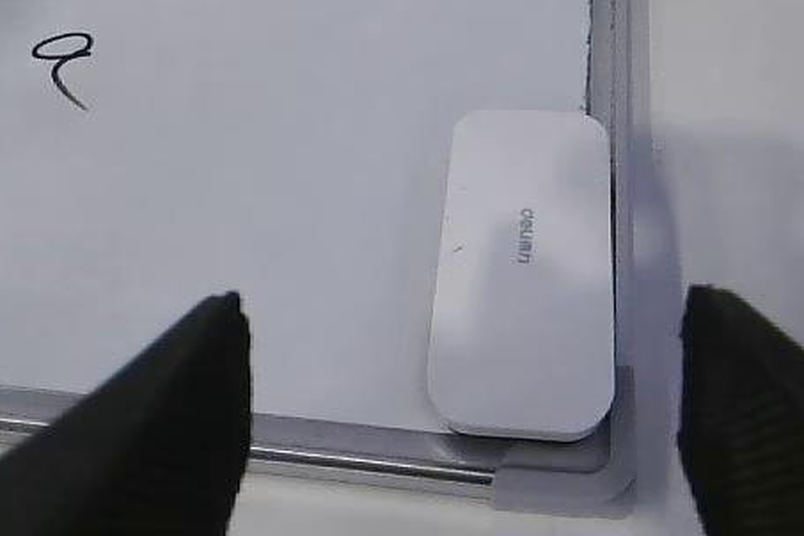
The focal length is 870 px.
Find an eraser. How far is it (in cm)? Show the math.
Position in the image: (524, 275)
Edge pixels: (435, 275), (611, 275)
Size in pixels = 611 - 435 = 176 px
Real size ≈ 6.1 cm
Distance = focal length · real size / size in pixels = 870 · 6.1 / 176 = 30.2 cm
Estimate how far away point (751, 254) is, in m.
0.36
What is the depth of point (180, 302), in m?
0.33
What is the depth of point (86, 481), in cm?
7.5
